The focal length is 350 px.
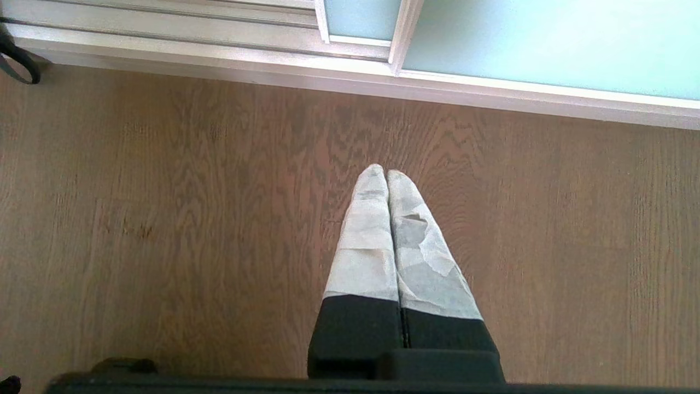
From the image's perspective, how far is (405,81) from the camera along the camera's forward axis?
58.6 cm

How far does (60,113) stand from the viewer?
608 mm

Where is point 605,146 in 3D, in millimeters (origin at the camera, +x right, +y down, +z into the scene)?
(479, -95, 654)

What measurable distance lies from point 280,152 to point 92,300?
0.405 meters

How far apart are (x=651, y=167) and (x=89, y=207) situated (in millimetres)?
1017

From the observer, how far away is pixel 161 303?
23.41 inches

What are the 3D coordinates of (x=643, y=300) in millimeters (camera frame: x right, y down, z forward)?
(531, 187, 631)

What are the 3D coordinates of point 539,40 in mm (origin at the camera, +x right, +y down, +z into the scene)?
(235, -195, 434)

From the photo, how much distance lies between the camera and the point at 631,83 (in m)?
0.519

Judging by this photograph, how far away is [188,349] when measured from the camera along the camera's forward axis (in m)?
0.593

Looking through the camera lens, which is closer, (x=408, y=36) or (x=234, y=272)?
(x=408, y=36)

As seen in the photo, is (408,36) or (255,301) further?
(255,301)

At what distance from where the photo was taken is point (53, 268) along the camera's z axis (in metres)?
0.592

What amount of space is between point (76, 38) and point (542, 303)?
892 mm

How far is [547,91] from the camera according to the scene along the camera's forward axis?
1.850 feet

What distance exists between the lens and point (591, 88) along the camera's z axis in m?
0.552

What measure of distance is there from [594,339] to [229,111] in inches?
30.07

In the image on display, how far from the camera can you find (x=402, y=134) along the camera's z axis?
63.7cm

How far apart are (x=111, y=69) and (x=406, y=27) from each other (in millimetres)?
525

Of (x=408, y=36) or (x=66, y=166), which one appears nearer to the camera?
(x=408, y=36)

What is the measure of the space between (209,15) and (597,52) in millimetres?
554
